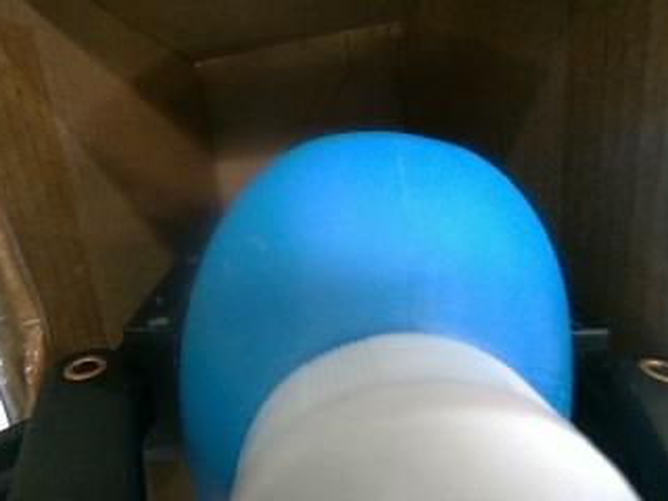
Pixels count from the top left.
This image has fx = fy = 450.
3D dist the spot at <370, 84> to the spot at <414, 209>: 179 mm.
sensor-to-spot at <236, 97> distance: 227 mm.
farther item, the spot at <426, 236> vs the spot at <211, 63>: The spot at <211, 63>.
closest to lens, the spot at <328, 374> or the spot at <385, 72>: The spot at <328, 374>.
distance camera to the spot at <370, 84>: 230 mm.
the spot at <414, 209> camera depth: 69 mm.
